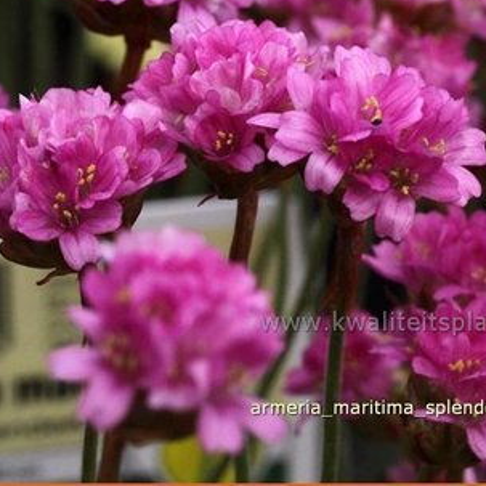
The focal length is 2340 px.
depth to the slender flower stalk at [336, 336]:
23.7 cm
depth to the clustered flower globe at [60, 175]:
22.3 cm
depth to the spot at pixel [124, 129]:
22.1 cm
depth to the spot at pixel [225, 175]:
22.6 cm
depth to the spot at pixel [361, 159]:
22.6 cm
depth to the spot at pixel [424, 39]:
28.1 cm
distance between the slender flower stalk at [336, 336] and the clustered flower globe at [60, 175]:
3.4 cm
